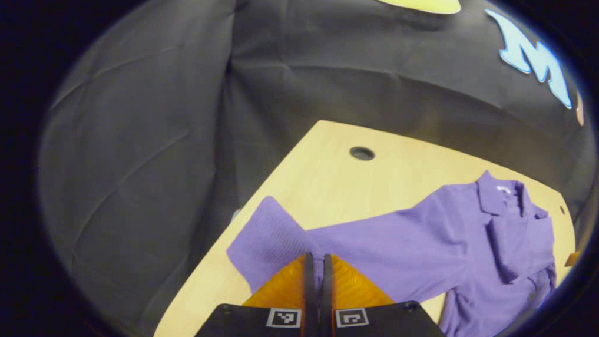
Ranking pixel (x=351, y=290) and the sleeve at (x=294, y=243) by distance from the camera, which comes out farther?
(A) pixel (x=351, y=290) (B) the sleeve at (x=294, y=243)
B
Order pixel (x=439, y=185) and pixel (x=228, y=86) by distance to the camera: which is closest?
(A) pixel (x=228, y=86) (B) pixel (x=439, y=185)
B
If I'm looking through this camera, how far away is pixel (x=423, y=201)?
(A) 0.119 m (B) 0.246 m (C) 0.508 m
B
Quick one: depth of pixel (x=301, y=250)?
(A) 0.099 m (B) 0.151 m
B
What's the camera depth reading for pixel (x=276, y=288)?
(A) 0.045 m (B) 0.083 m
B
What's the range from the camera to pixel (x=259, y=295)?
(A) 0.036 m (B) 0.075 m
B
What's the spatial distance between the sleeve at (x=294, y=243) and pixel (x=351, y=290)?
(A) 0.143 m (B) 0.032 m (C) 0.087 m (D) 0.053 m
C
